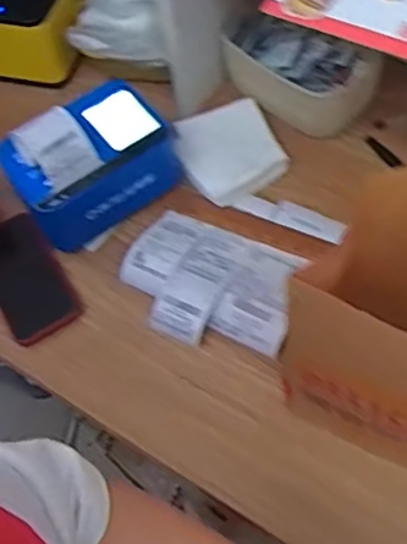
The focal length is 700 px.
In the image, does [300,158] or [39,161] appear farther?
[300,158]

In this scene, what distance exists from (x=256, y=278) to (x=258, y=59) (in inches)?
12.18

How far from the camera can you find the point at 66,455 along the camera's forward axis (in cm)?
41.7

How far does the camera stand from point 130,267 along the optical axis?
815 mm

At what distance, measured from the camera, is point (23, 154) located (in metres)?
0.82

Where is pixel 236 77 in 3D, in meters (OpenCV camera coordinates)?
(0.044, -0.263, 0.921)

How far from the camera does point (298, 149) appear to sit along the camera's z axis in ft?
3.05

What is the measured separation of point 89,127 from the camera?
0.81m

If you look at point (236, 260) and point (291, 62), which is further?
point (291, 62)

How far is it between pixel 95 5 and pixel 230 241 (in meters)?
0.48

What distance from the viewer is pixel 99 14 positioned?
41.52 inches

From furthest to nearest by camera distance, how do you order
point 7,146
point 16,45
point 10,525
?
point 16,45
point 7,146
point 10,525

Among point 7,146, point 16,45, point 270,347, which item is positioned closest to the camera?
point 270,347

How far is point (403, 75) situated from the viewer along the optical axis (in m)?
0.85

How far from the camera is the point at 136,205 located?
862 mm

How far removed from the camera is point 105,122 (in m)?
0.84

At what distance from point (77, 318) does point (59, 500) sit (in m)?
0.43

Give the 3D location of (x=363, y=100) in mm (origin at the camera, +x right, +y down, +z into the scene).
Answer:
(209, -223, 883)

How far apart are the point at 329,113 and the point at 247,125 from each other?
113mm

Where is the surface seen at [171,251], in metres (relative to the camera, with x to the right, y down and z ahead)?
(-0.036, -0.025, 0.801)

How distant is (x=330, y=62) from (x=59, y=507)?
674 millimetres

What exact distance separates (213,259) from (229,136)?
0.614 ft
